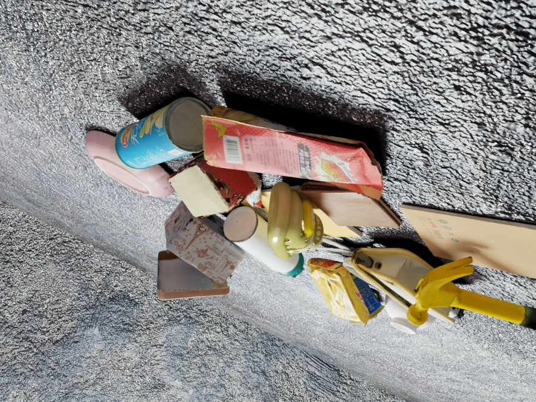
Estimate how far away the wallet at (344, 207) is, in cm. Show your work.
Edge pixels: (300, 192), (401, 223)
Physical span across the view ≈ 14.6 cm
Span in the image = √((401 - 300)² + (223 - 192)²) = 106 px
Focal length ≈ 550 px
Depth = focal length · physical span / span in the image = 550 · 14.6 / 106 = 75.8 cm
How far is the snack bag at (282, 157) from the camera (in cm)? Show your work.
Edge pixels: (203, 133), (381, 169)
Physical span across the view ≈ 21.0 cm
Span in the image = √((381 - 203)² + (169 - 133)²) = 182 px
Depth = focal length · physical span / span in the image = 550 · 21.0 / 182 = 63.5 cm
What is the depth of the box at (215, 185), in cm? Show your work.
Edge pixels: (169, 181), (261, 181)
Physical span across the view ≈ 13.7 cm
Span in the image = 261 - 169 = 92 px
Depth = focal length · physical span / span in the image = 550 · 13.7 / 92 = 81.9 cm
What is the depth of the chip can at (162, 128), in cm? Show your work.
Edge pixels: (115, 140), (208, 112)
Physical span across the view ≈ 13.5 cm
Span in the image = √((208 - 115)² + (140 - 112)²) = 97 px
Depth = focal length · physical span / span in the image = 550 · 13.5 / 97 = 76.5 cm
